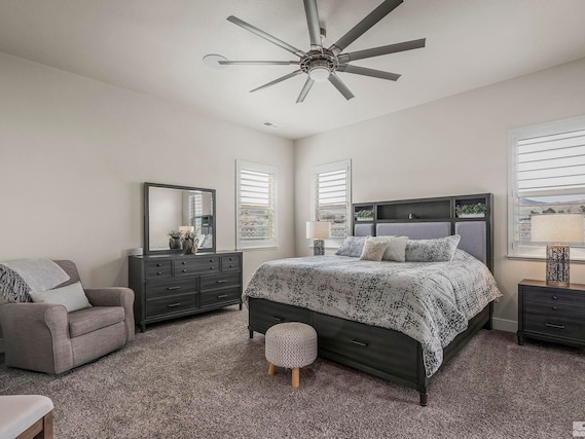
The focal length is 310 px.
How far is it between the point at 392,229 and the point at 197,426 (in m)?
3.53

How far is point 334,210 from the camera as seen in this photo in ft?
18.8

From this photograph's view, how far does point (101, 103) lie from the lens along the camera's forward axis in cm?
404

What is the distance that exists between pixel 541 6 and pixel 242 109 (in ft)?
11.9

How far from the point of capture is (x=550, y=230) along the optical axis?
9.82 feet

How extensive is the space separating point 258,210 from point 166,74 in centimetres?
272

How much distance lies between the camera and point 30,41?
3163 mm

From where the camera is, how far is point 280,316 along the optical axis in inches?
128

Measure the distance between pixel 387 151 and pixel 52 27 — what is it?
4.27 metres

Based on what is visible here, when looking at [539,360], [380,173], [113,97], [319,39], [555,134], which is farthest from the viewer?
[380,173]

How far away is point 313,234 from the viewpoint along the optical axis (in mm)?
5033

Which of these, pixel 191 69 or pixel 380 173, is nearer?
pixel 191 69

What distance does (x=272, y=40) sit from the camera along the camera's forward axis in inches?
93.4

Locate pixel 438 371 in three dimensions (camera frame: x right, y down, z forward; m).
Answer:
(1.24, 1.28, 2.60)

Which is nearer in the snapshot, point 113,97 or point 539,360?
point 539,360

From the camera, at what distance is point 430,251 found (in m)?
3.64

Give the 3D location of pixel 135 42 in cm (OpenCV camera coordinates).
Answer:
(-152, -172, 312)

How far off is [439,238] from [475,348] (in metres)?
1.43

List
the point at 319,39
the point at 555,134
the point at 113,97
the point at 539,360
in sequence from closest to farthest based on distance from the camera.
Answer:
1. the point at 319,39
2. the point at 539,360
3. the point at 555,134
4. the point at 113,97

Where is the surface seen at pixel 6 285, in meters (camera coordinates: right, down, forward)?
(-2.58, 0.59, 2.96)

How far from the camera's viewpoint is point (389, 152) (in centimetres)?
497

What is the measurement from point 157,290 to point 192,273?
19.3 inches

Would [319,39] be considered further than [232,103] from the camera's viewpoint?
No
